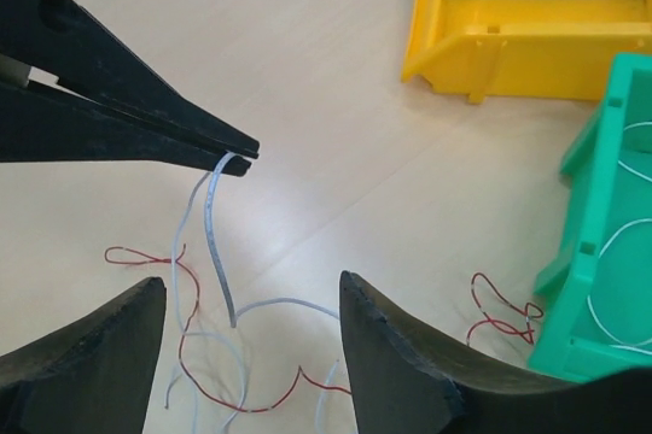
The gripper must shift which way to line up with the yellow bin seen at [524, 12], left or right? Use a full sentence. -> From the hand's current position, the yellow bin seen at [524, 12] is to the right.
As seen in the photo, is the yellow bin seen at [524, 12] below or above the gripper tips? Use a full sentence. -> The yellow bin seen at [524, 12] appears above the gripper tips in the photo.
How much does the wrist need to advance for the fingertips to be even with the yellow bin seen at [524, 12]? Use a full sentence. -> The along-axis distance from the fingertips to the yellow bin seen at [524, 12] works out to 29.3 centimetres.
